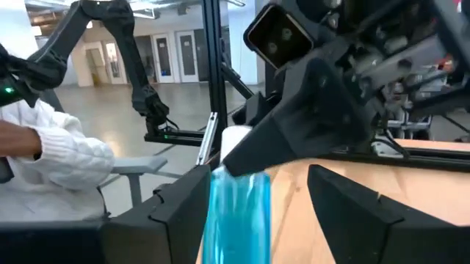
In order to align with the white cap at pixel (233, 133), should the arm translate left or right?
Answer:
left
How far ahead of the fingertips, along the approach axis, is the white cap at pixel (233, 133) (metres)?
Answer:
0.053 m in the pointing direction.
